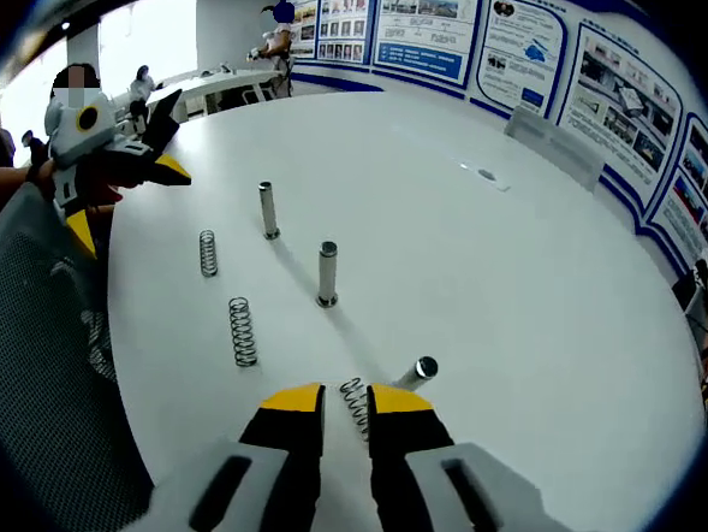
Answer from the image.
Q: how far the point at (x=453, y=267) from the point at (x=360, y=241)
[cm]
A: 9.8
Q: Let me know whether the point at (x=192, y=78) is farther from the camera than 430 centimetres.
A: No
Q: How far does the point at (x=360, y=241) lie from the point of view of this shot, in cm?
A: 25.1
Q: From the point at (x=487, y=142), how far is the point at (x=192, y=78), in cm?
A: 370.5
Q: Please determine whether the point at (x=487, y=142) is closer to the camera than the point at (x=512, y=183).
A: No
